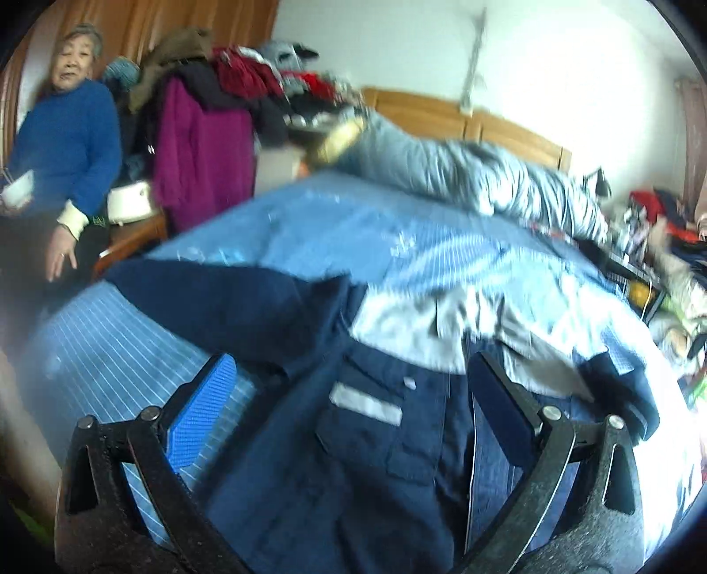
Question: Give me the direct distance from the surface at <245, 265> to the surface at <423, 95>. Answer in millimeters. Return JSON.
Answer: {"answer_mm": 1685}

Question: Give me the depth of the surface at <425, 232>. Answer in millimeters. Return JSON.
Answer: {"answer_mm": 799}

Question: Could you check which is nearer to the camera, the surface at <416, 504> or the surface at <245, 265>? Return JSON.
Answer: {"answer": "surface at <416, 504>"}

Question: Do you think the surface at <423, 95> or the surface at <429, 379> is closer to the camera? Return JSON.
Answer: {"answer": "surface at <429, 379>"}

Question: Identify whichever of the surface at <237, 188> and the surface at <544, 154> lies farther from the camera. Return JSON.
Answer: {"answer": "surface at <544, 154>"}

